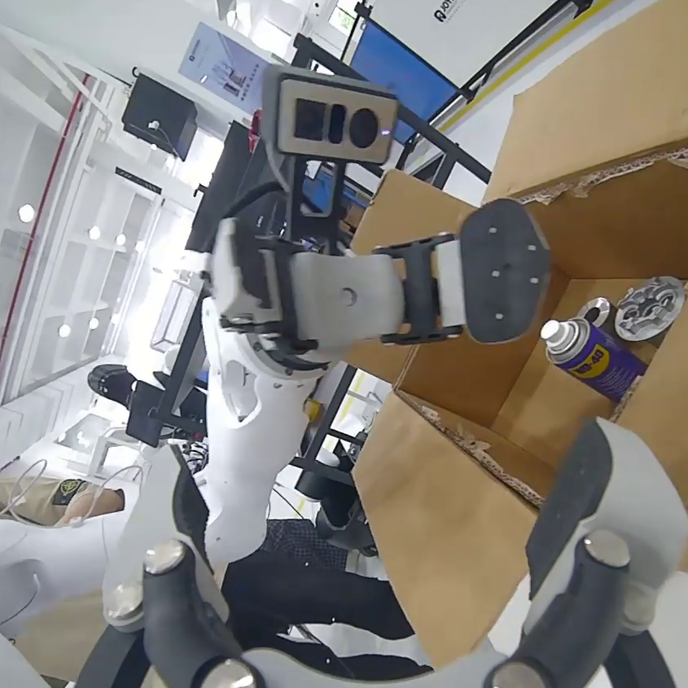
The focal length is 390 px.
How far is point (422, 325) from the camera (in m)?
0.199
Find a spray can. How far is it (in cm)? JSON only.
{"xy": [576, 348], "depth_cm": 31.8}
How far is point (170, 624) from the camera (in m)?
0.066
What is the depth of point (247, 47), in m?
3.141
